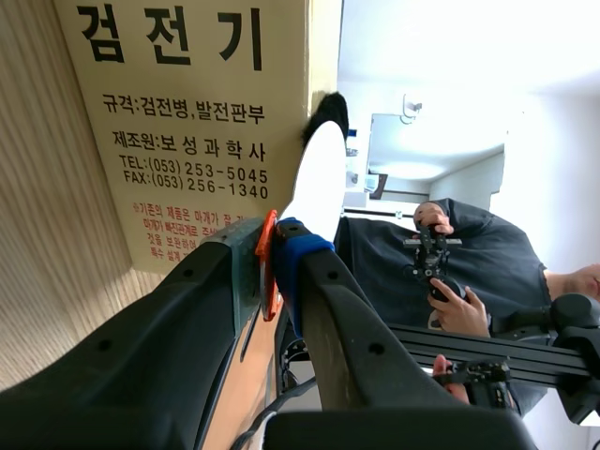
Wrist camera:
Depth of the black furry tuft at 327,112 from the viewer?
a. 17 cm b. 75 cm c. 35 cm
a. 17 cm
From where this photo was taken, how far away is pixel 198,92?
a. 8 cm b. 15 cm c. 4 cm d. 2 cm
b. 15 cm
What is the depth value of the white round paddle at 318,179?
a. 27 cm b. 16 cm
b. 16 cm
If you measured from the camera, how much farther would pixel 480,131 be than pixel 31,183?
a. 137 cm b. 232 cm c. 671 cm d. 395 cm
b. 232 cm
Tell me how far it is between the white round paddle at 318,179 and pixel 198,92.
a. 10 cm b. 2 cm c. 4 cm d. 6 cm
d. 6 cm
What's the depth of pixel 495,258 in this frame?
a. 215 cm b. 47 cm c. 101 cm
c. 101 cm
